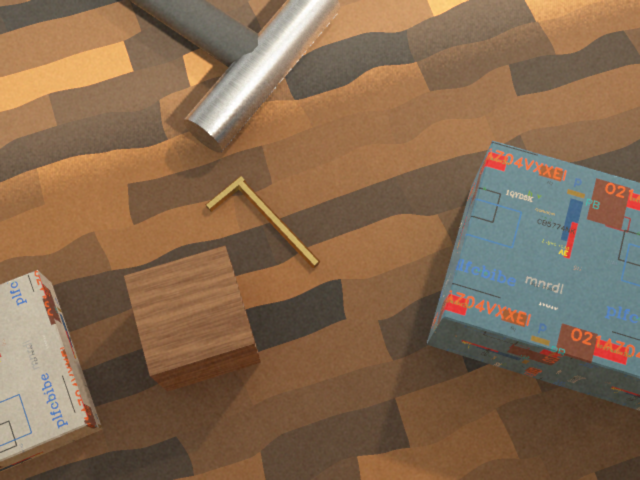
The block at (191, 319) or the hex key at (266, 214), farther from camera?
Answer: The hex key
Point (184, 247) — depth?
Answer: 478mm
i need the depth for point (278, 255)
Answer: 477mm
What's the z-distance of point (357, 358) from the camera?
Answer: 459mm
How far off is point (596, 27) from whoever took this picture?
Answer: 521mm
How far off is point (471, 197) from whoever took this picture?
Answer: 457mm
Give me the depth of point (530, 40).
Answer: 518mm
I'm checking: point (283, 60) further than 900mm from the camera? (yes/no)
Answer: No
